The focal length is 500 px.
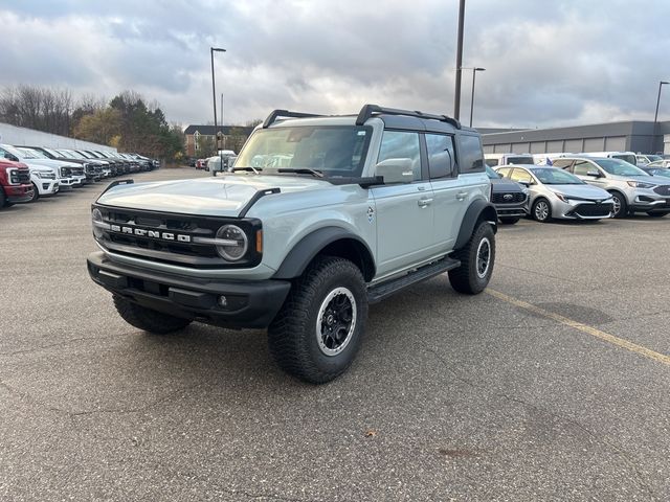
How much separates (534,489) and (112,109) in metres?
81.5

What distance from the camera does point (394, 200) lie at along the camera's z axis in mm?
4281

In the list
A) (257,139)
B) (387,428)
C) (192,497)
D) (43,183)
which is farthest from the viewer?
(43,183)

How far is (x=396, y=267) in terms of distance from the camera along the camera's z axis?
4.54 m

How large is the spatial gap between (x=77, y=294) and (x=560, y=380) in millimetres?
5079

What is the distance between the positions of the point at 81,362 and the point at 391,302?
125 inches

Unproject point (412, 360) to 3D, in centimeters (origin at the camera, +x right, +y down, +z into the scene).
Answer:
(63, 88, 401)

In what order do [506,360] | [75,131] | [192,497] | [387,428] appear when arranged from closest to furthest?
[192,497], [387,428], [506,360], [75,131]

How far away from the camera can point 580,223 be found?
42.5 ft

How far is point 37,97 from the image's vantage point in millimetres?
70375

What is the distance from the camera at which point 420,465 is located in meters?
2.67

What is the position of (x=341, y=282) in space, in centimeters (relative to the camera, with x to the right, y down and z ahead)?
(5, 23, 356)

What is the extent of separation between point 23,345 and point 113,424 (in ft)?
5.77

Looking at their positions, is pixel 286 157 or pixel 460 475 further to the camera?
pixel 286 157

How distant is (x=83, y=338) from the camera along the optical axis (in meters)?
4.38

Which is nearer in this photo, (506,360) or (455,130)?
(506,360)

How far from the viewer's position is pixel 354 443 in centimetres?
287

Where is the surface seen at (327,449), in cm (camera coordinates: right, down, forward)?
(-4, 112, 282)

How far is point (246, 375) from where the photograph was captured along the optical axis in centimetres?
369

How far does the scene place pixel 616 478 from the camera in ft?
8.43

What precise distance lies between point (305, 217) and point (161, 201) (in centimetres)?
98

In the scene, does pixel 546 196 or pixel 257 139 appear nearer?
pixel 257 139

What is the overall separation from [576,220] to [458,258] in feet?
30.0
